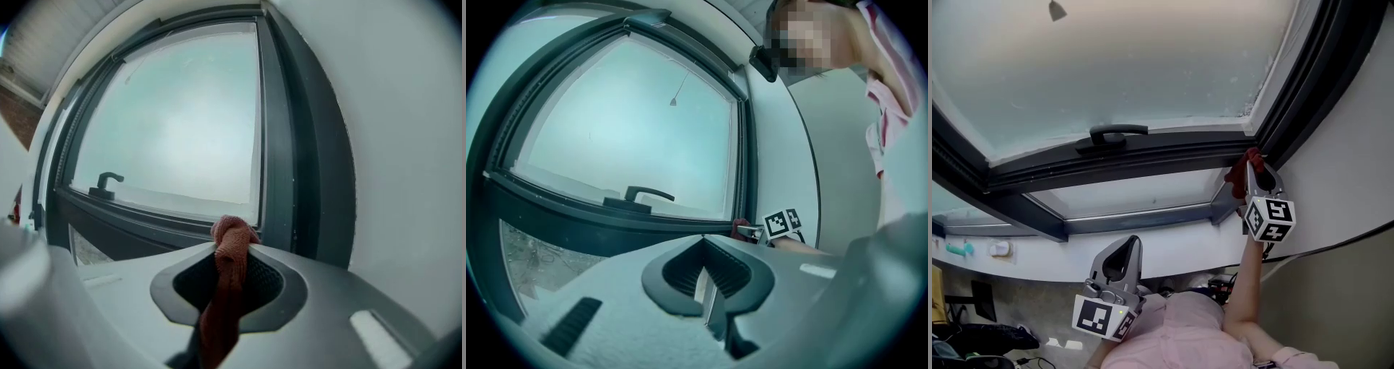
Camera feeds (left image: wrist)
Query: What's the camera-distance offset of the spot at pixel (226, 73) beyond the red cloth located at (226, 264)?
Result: about 18.5 centimeters
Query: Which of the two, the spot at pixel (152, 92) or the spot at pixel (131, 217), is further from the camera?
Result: the spot at pixel (152, 92)
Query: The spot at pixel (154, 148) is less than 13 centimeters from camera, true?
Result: no
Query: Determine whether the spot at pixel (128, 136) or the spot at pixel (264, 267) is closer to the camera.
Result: the spot at pixel (264, 267)
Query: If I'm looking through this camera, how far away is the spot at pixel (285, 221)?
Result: about 11.4 centimeters
